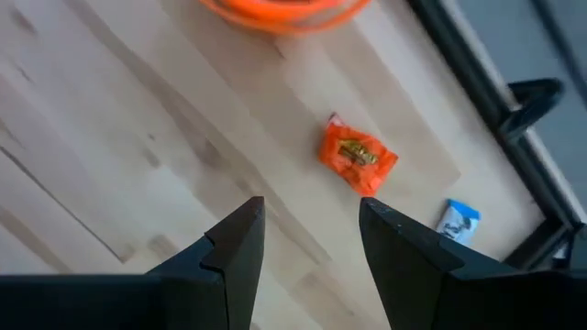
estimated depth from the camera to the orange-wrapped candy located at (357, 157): 27.6 centimetres
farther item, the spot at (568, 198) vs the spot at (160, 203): The spot at (568, 198)
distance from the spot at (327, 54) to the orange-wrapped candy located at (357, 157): 10.0 centimetres
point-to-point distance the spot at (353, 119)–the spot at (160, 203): 19.5 centimetres
